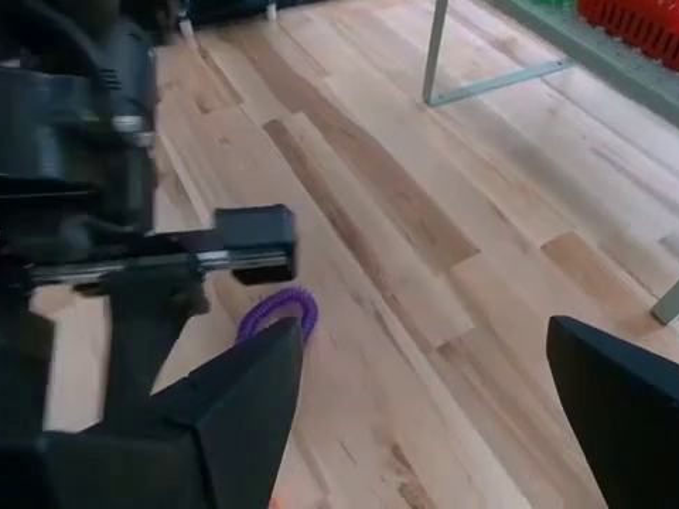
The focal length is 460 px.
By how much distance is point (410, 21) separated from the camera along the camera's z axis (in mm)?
584

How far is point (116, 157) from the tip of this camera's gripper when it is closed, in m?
0.141

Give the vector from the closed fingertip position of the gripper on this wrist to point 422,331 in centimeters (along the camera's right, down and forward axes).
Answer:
(3.3, 3.4, 19.5)

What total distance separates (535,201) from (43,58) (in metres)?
0.341

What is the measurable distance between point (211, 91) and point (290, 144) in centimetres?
12.3

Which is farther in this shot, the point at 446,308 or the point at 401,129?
the point at 401,129

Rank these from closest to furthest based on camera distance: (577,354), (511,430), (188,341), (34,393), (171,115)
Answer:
(577,354)
(34,393)
(511,430)
(188,341)
(171,115)

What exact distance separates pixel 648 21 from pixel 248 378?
0.311 m

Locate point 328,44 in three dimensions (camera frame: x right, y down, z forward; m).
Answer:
(-0.011, -0.251, 0.546)

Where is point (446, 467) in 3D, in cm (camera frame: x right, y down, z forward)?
(6.0, 11.9, 24.9)

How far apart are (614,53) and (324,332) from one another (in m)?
0.259

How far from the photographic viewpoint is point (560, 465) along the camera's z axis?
9.65 inches

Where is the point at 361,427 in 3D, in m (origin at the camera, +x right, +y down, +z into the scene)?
(0.013, 0.100, 0.264)

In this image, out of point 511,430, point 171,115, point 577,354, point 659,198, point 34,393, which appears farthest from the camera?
point 171,115

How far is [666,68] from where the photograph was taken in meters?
0.256

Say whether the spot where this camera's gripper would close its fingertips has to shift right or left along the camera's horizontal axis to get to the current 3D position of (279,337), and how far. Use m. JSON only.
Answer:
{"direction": "left", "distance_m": 0.035}

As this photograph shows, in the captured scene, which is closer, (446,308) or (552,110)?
(446,308)

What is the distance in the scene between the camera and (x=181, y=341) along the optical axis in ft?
1.000

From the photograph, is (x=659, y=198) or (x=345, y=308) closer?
(x=345, y=308)

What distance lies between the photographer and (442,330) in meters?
0.303

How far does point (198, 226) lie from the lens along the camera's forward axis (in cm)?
36.7

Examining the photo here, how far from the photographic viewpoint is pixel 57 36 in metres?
0.178

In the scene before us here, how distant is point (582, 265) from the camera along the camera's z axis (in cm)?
33.3

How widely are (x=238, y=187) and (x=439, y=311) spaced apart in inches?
7.81

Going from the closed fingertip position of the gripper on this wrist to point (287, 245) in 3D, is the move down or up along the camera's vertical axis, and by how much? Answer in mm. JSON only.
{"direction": "up", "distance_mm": 22}

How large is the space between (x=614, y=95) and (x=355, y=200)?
1.104 feet

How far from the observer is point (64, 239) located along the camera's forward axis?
18.1 centimetres
